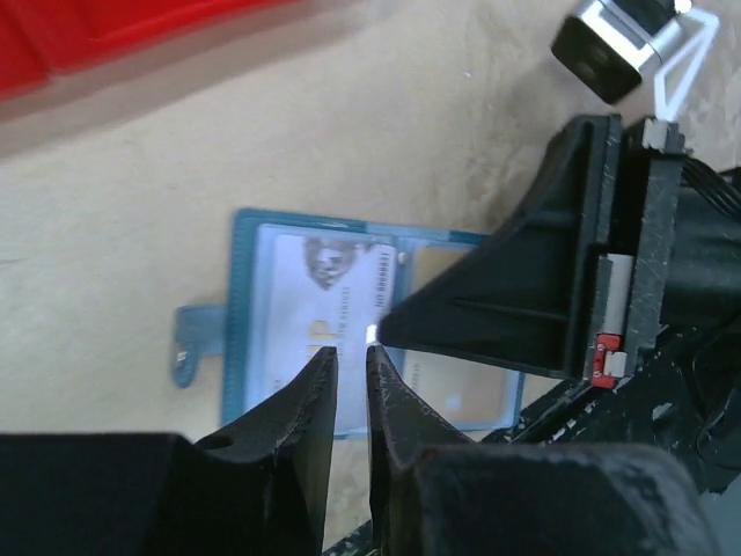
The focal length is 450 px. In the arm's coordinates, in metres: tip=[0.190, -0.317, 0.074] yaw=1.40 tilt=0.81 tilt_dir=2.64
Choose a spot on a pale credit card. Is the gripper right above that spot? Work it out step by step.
Pale credit card: at (330, 284)
Going straight down, the gripper lands at: (317, 329)
Error right in the picture: about 0.007 m
Error up in the picture: about 0.020 m
Picture right, in the arm's axes = (cos(yaw), sin(yaw)) = (cos(1.40), sin(1.40)) = (0.170, 0.985)
Picture up, in the arm's axes = (-sin(yaw), cos(yaw)) = (-0.985, 0.170)
Move = error right * picture right + error up * picture up = 0.007 * (0.170, 0.985) + 0.020 * (-0.985, 0.170) = (-0.019, 0.010) m
Target = tip + move = (0.190, -0.317) + (-0.019, 0.010) = (0.171, -0.307) m
Length of the move = sqrt((-0.019)^2 + 0.010^2) = 0.021 m
Lined up (within 0.02 m)? 0.021 >= 0.02, so no
